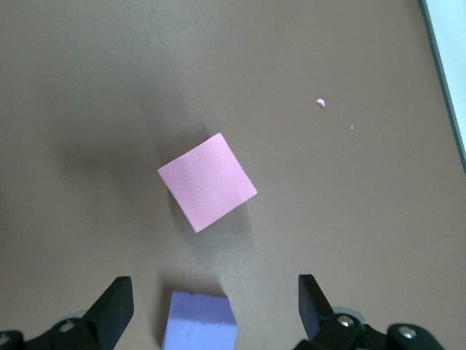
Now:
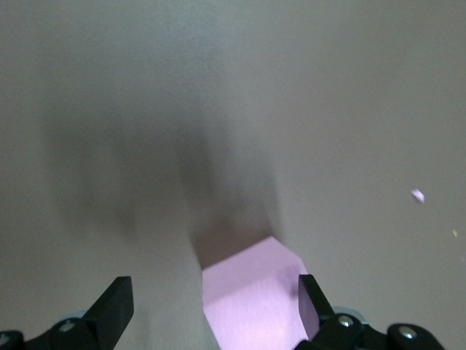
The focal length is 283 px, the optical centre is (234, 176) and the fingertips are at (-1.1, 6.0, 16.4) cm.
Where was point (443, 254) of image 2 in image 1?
[345, 143]
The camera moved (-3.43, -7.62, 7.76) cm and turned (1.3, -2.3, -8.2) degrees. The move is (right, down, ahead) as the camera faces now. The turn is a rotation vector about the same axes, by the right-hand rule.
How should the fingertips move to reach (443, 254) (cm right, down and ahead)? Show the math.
Match in image 1: (345, 143)
Lens distortion: small
Without the rotation = (345, 143) rotated by (-1.3, 2.3, 8.2) degrees = (361, 166)
Disparity in y = 166 − 254 = -88 px
Pixels from centre = 166 − 176 = -10 px
Depth = (focal length × move down − pixels from centre × move ahead) / disparity = (283 × (-7.62) − (-10) × 7.76) / (-88) = (-2156.46 − (-77.6)) / (-88) = -2078.86 / (-88) = 23.6 cm
Right of the camera ≈ 17.7 cm
Down from the camera ≈ 6.6 cm
From the fingertips = (right, down, depth) − fingertips = (17.7, 6.6, 23.6) − (-1.1, 6.0, 16.4) = (18.8, 0.6, 7.2) cm
Would closing now pinch that exact spot? no
